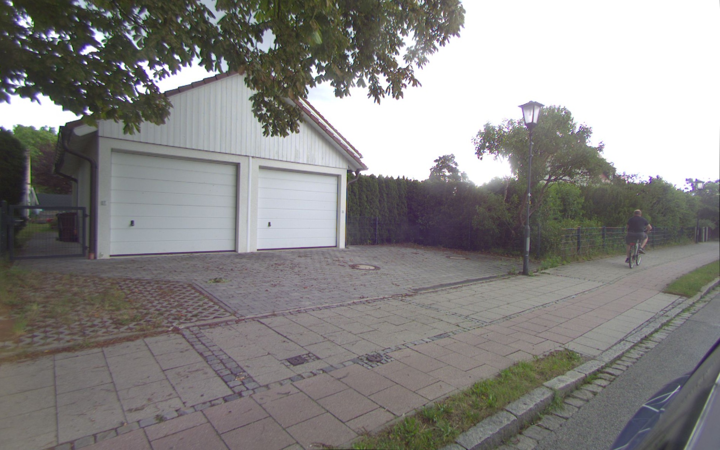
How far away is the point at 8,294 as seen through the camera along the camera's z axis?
479 cm

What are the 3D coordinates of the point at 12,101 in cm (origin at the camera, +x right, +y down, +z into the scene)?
(-433, -144, 470)

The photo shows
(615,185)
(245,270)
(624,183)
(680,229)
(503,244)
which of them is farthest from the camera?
(680,229)

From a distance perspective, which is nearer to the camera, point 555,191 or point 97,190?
point 97,190

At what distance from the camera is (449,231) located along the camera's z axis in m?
14.8

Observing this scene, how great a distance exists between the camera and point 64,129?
711 centimetres

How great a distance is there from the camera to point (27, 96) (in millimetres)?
4480

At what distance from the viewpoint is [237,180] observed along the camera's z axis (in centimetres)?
985

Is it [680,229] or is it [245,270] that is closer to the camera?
[245,270]

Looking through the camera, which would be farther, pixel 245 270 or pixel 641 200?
pixel 641 200

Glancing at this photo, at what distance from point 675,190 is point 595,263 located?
602 inches

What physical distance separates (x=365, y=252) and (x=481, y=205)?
4.25 metres

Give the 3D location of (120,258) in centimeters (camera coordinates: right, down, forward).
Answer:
(-497, 78, 790)

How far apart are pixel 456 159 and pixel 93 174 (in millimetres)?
50500

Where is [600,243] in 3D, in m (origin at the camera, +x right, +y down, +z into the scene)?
(8.77, 0.80, 13.33)

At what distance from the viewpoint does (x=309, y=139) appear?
11064 millimetres

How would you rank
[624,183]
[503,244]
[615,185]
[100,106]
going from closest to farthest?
[100,106] → [503,244] → [615,185] → [624,183]

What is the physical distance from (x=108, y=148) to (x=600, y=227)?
15865 mm

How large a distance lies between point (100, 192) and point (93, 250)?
1178 millimetres

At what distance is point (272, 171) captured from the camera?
10.6 metres

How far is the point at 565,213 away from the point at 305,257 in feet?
37.9

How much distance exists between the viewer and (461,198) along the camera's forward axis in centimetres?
1455

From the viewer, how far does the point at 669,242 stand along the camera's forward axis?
20.4 m
